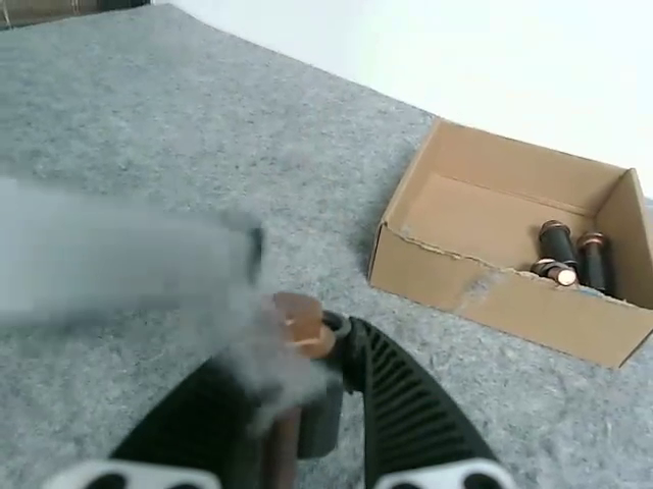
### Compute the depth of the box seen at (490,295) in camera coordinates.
about 25.5 cm

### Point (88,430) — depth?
about 20.3 cm

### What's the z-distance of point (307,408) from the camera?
about 11.2 cm

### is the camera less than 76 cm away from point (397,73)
yes

